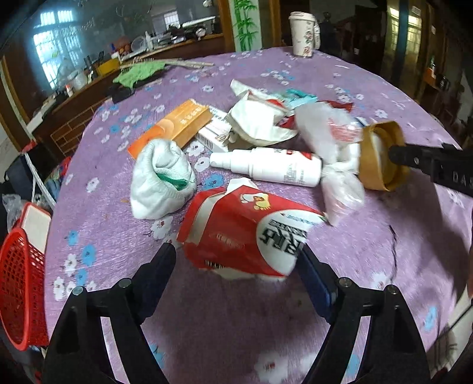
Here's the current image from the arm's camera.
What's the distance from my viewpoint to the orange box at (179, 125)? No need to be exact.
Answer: 18 centimeters
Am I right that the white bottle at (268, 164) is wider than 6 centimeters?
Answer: no
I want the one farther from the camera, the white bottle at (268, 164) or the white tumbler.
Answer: the white tumbler
